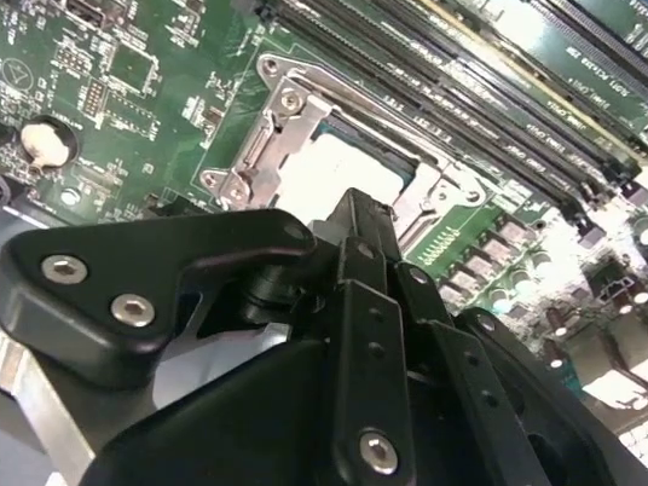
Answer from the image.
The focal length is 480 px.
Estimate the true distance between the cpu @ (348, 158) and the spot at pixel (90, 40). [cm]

10.8

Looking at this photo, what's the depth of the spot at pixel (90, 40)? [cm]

18.0

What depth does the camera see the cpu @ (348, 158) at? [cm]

18.6

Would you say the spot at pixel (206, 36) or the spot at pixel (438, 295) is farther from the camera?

spot at pixel (206, 36)

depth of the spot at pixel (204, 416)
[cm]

6.4

